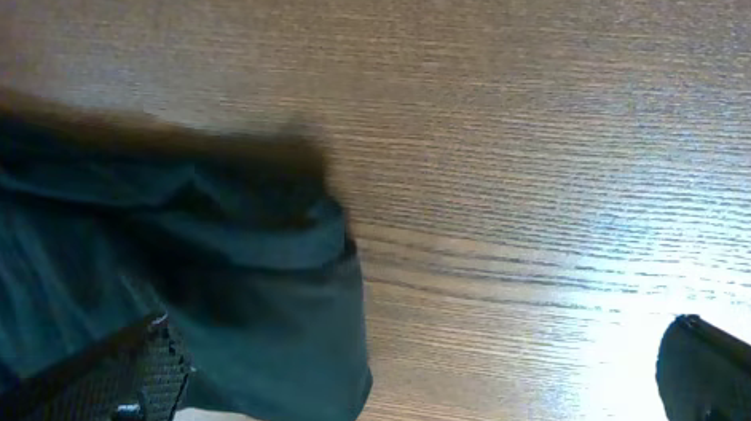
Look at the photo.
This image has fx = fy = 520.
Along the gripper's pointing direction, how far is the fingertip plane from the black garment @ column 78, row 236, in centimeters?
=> 10.2 centimeters
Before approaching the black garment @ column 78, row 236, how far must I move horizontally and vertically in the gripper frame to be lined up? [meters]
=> left by 0.138 meters, down by 0.046 meters
